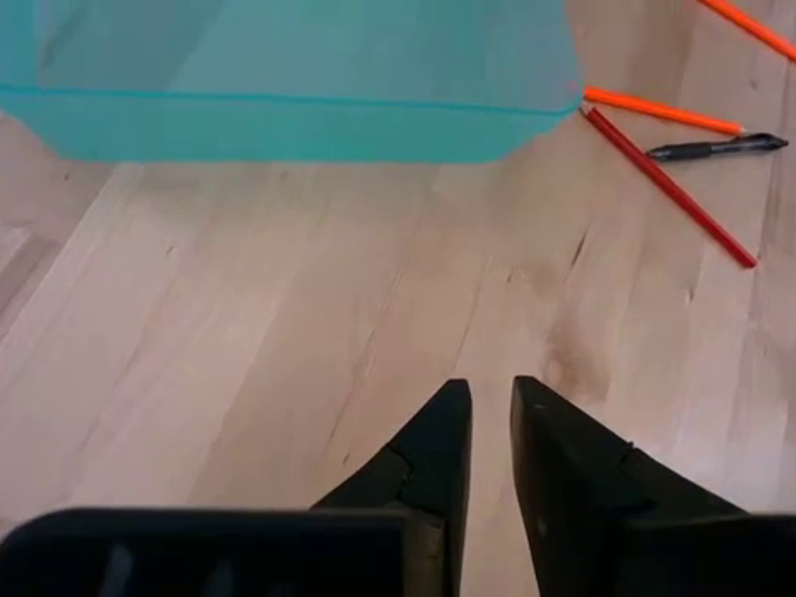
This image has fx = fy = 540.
[request] Pushing it toward the image centre, which direction does the teal bin near (221,72) go: right or left?
[reply] right
[request] Suppose the teal bin near (221,72) gets bumped rightward in the photo. Does that move it toward the centre?
[reply] yes
